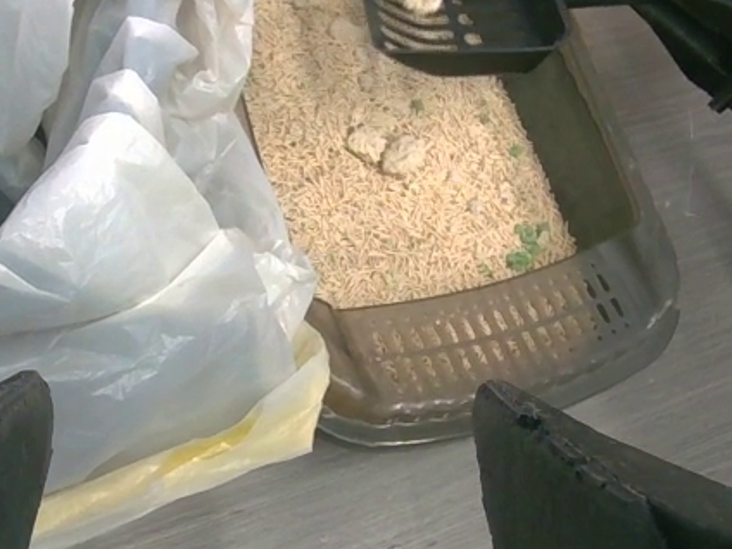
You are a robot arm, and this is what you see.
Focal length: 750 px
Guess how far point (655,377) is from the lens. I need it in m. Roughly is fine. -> 0.51 m.
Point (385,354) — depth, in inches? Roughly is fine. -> 15 in.
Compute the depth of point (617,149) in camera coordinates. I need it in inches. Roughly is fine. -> 18 in.
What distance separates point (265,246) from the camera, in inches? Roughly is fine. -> 11 in.
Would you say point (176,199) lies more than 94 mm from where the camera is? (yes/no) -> Yes.
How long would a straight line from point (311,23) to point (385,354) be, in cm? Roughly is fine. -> 25 cm.
